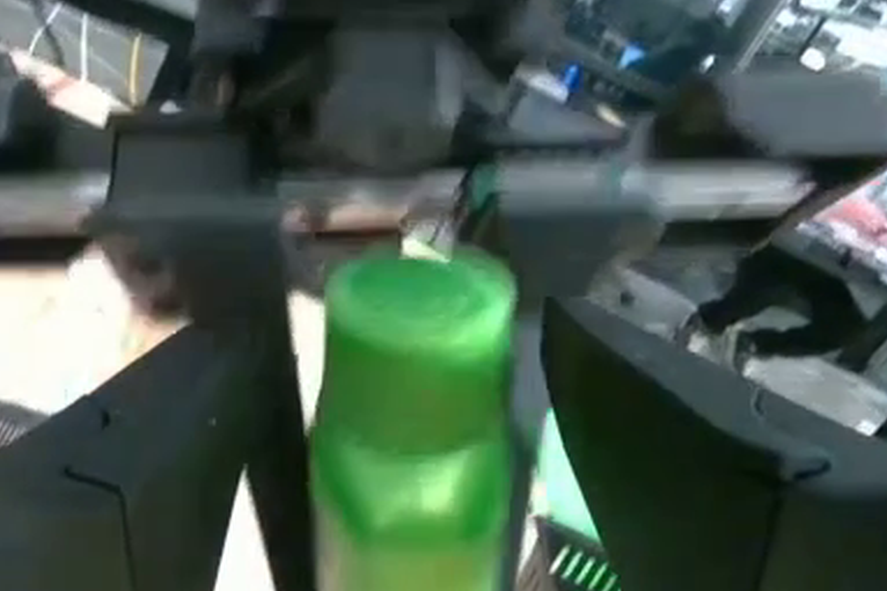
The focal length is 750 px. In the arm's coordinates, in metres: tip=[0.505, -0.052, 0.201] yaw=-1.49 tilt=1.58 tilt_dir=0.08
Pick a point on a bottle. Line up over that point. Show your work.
Bottle: at (408, 446)
Going straight down, the gripper lands at: (412, 322)
Offset right in the image ≈ -0.002 m
Offset up in the image ≈ -0.027 m
Image right, in the arm's axes = (cos(yaw), sin(yaw)) = (cos(-1.49), sin(-1.49)) = (0.081, -0.997)
Image up, in the arm's axes = (-sin(yaw), cos(yaw)) = (0.997, 0.081)
Move = offset right × image right + offset up × image up = -0.002 × (0.081, -0.997) + (-0.027) × (0.997, 0.081) = (-0.027, 0.000) m
Goal = tip + move = (0.505, -0.052) + (-0.027, 0.000) = (0.478, -0.052) m
Length of the move = √((-0.027)² + 0.000²) = 0.027 m
Lined up already (within 0.02 m)? 0.027 ≥ 0.02, so no
